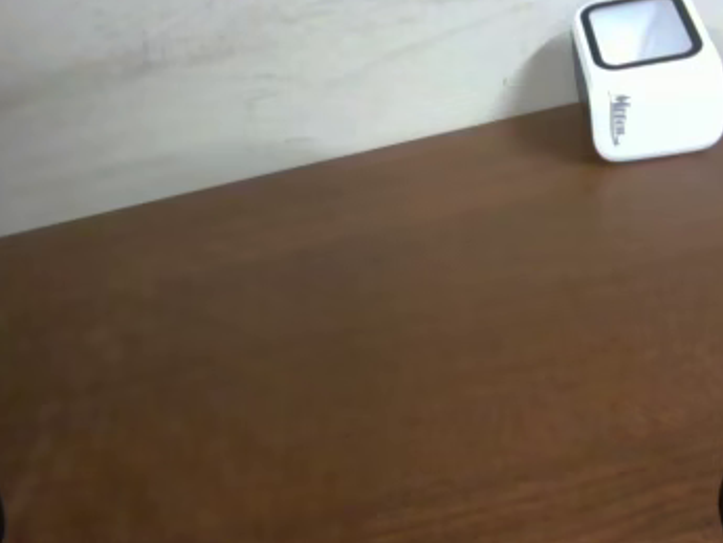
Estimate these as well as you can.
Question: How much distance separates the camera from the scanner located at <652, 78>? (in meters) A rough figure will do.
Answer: ~0.47 m

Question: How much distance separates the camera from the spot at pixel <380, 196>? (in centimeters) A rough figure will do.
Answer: ~54 cm

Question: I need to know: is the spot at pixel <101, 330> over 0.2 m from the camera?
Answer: yes

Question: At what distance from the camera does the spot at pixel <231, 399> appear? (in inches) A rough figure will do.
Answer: ~15 in

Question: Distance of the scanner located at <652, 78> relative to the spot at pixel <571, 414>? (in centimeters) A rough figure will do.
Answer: ~27 cm

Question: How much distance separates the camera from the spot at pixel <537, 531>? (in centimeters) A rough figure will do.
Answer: ~27 cm

